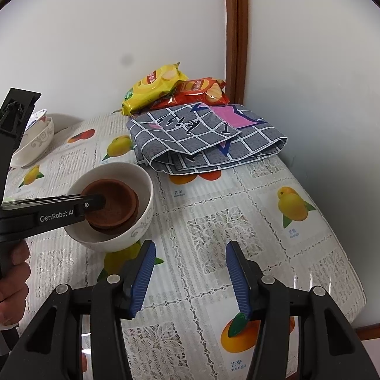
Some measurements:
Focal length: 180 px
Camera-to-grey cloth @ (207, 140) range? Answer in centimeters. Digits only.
29.8

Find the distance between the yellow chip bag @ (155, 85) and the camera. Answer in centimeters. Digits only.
37.8

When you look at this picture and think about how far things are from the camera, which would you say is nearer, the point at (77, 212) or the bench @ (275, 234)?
point at (77, 212)

